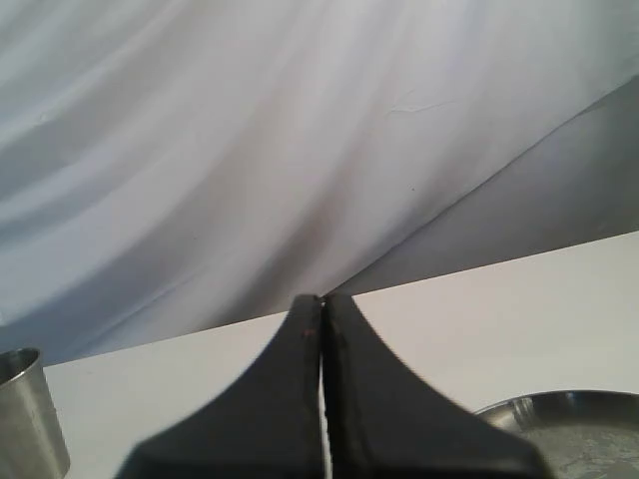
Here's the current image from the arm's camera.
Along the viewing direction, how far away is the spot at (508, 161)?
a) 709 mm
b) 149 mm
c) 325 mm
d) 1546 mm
a
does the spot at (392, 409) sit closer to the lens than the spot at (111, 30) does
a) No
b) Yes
b
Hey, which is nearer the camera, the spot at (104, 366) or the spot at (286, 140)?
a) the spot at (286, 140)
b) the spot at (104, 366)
b
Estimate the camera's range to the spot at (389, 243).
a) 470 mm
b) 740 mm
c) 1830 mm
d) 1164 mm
b
